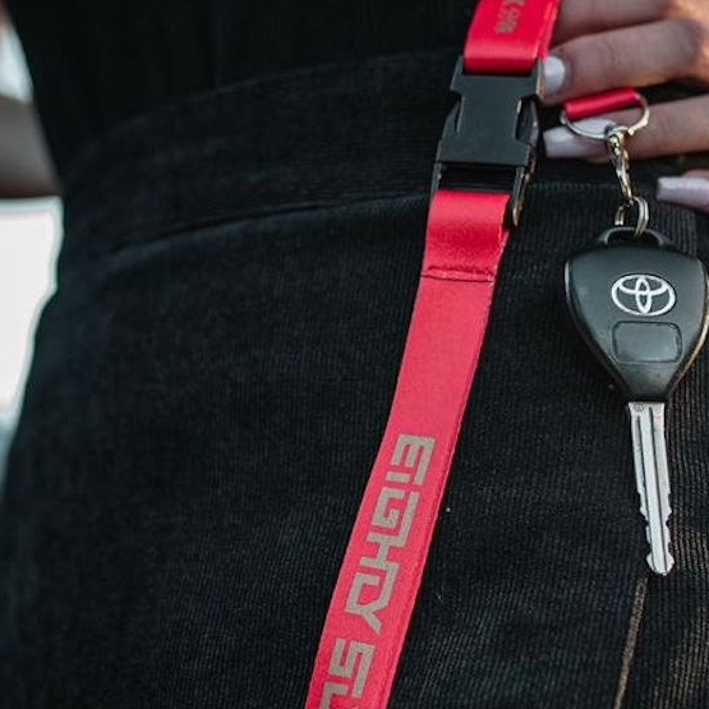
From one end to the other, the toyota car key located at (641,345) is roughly 7.9 centimetres.
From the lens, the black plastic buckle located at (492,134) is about 43.5 centimetres away.
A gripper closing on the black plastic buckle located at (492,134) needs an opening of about 2.2 centimetres.
